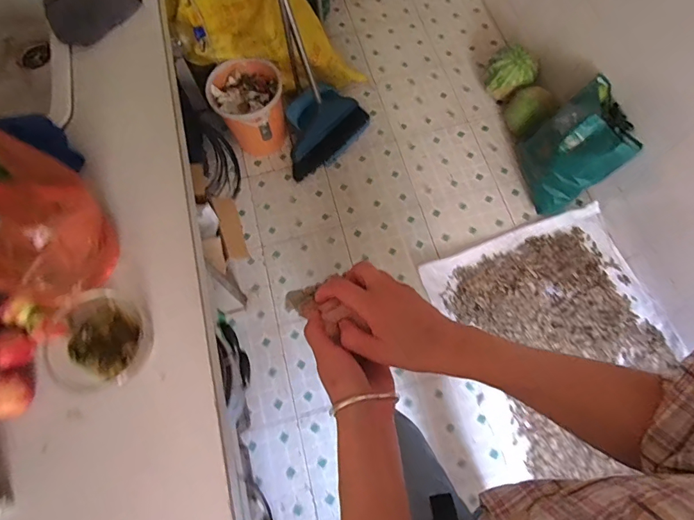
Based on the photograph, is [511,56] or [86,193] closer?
[86,193]

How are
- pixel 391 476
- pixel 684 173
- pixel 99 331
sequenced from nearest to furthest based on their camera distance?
1. pixel 391 476
2. pixel 99 331
3. pixel 684 173

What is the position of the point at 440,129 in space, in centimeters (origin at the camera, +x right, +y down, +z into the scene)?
(37.6, -52.5, 166.6)

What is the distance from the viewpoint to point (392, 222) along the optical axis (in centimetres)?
152.2

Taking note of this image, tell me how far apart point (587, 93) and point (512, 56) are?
0.362m

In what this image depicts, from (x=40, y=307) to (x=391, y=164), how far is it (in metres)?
1.262

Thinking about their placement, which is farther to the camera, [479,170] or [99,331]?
[479,170]

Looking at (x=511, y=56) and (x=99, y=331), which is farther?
(x=511, y=56)

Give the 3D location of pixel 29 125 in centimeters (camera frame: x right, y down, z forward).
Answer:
(-55.5, -23.5, 72.3)

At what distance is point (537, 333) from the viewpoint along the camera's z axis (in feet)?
4.459

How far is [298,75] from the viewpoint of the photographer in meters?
1.508

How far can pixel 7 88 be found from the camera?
3.596 ft

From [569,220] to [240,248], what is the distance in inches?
44.96

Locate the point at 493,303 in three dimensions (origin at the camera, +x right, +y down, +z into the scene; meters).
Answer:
(0.495, 0.146, 1.402)

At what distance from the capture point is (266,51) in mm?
1466

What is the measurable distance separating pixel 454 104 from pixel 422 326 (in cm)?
156.6

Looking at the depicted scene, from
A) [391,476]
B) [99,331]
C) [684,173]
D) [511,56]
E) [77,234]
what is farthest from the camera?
[511,56]

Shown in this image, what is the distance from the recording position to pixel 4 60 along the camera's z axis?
3.662 feet

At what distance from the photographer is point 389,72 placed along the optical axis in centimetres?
180.1

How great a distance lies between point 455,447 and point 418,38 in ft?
5.577

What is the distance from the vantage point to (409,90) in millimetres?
1765

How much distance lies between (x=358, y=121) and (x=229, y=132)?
1.663 ft

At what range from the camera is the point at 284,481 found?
1241 millimetres
